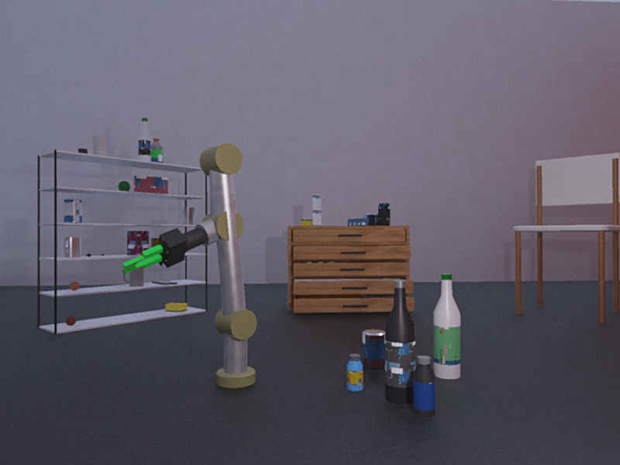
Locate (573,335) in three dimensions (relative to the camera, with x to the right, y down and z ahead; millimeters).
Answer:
(1087, 424, 1953)

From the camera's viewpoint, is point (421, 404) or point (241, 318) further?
point (241, 318)

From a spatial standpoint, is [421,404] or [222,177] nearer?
[421,404]

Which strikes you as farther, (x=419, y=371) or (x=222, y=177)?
(x=222, y=177)

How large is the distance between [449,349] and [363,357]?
26.8 cm

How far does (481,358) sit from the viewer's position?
1.593m

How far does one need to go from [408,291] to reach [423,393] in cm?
141.2

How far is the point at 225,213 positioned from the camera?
1.287 meters

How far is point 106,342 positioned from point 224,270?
0.841m

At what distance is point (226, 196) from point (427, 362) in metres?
0.667

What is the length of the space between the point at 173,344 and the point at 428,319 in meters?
1.217

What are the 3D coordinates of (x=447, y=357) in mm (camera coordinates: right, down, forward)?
(398, 362, 1368)

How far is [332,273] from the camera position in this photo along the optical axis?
251.8cm

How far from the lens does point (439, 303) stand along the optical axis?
139.5 centimetres

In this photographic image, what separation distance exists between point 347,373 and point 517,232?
5.260 ft

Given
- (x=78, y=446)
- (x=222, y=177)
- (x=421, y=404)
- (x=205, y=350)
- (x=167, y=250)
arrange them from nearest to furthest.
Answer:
1. (x=78, y=446)
2. (x=421, y=404)
3. (x=167, y=250)
4. (x=222, y=177)
5. (x=205, y=350)

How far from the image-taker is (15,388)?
1294 millimetres

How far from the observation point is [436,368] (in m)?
1.389

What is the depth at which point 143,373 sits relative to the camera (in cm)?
143.6

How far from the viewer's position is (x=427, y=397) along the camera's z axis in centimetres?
108.4

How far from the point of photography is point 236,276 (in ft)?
4.282

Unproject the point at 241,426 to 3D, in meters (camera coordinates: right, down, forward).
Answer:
(-0.150, 0.425, 1.034)

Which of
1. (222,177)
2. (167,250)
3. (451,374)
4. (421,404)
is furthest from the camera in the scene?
(451,374)
